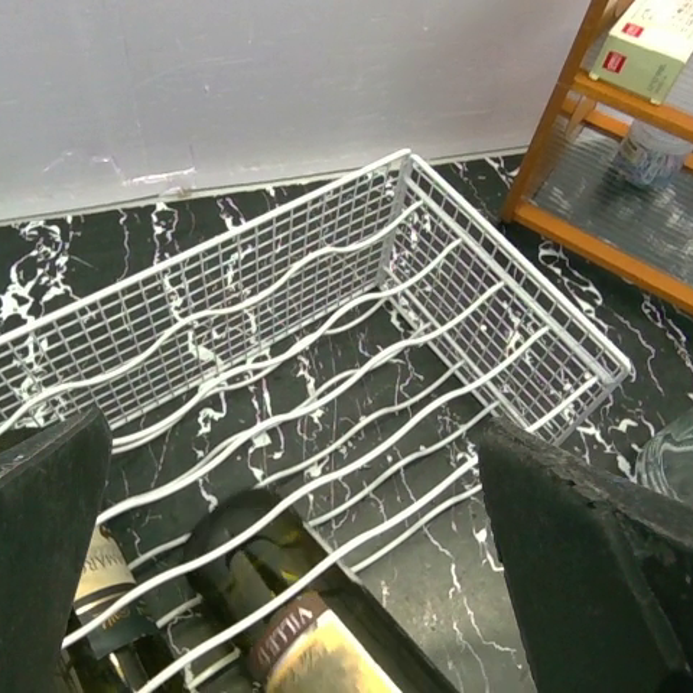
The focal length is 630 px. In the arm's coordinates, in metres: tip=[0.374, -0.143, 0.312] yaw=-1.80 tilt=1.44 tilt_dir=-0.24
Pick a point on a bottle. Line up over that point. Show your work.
Bottle: at (329, 643)
Spot straight below the gripper: (274, 596)
Error right in the image ≈ 0.027 m
Error up in the image ≈ -0.022 m
Image right, in the arm's axes = (cos(yaw), sin(yaw)) = (cos(-1.80), sin(-1.80)) = (-0.227, -0.974)
Image up, in the arm's axes = (-sin(yaw), cos(yaw)) = (0.974, -0.227)
Move = error right × image right + error up × image up = 0.027 × (-0.227, -0.974) + (-0.022) × (0.974, -0.227) = (-0.028, -0.021) m
Target = tip + move = (0.374, -0.143) + (-0.028, -0.021) = (0.346, -0.164) m
Length of the move = √((-0.028)² + (-0.021)²) = 0.035 m
Lined up before moving (within 0.02 m)? 0.035 ≥ 0.02, so no
